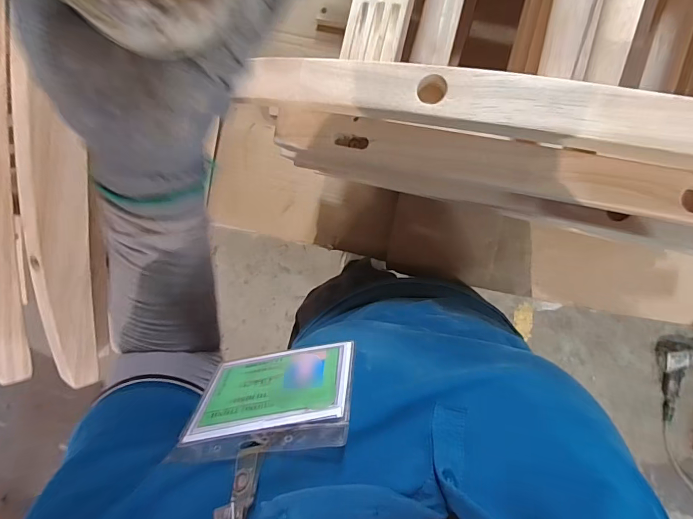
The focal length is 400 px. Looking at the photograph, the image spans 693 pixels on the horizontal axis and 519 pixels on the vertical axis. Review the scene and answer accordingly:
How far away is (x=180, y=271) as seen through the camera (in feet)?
0.893

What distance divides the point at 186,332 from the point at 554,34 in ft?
1.062

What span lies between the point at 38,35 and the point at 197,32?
0.226 ft

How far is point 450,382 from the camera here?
248 millimetres

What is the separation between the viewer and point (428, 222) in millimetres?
643

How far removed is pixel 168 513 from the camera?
0.185 metres

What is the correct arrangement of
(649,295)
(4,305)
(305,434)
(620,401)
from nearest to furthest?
1. (305,434)
2. (4,305)
3. (649,295)
4. (620,401)

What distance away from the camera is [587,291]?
0.610 metres

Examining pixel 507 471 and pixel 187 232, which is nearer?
pixel 507 471

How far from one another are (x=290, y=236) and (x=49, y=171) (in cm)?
36.9

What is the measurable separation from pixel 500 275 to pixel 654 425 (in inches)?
43.24

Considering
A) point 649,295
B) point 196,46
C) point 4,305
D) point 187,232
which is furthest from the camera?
point 649,295

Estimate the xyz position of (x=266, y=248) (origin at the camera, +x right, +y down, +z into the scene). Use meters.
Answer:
(-0.289, -0.041, 1.436)

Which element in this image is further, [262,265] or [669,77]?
[262,265]

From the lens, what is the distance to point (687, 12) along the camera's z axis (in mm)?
473

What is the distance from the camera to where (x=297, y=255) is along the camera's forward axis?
142.6cm

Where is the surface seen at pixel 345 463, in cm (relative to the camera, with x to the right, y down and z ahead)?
(0.0, 10.8, 21.0)

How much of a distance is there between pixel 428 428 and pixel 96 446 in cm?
18.9

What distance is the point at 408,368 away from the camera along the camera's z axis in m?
0.256

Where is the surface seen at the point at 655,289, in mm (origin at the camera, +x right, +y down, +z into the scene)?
(461, 45, 594)

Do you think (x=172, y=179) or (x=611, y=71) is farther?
(x=611, y=71)

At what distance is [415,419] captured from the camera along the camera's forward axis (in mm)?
231

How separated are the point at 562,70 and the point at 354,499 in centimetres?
26.3
